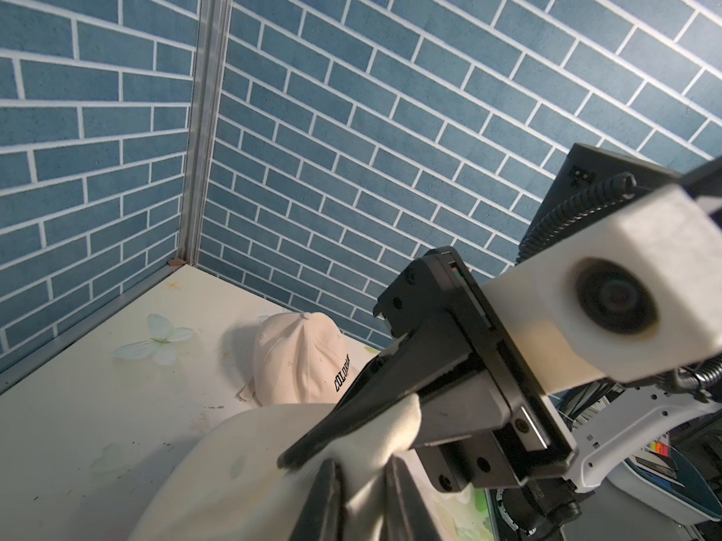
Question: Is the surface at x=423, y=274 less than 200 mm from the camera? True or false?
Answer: true

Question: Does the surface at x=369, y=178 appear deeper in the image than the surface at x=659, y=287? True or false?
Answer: true

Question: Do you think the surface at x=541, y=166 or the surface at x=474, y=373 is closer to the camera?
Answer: surface at x=474, y=373

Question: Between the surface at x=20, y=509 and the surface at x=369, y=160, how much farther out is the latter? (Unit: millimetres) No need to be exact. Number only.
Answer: 316

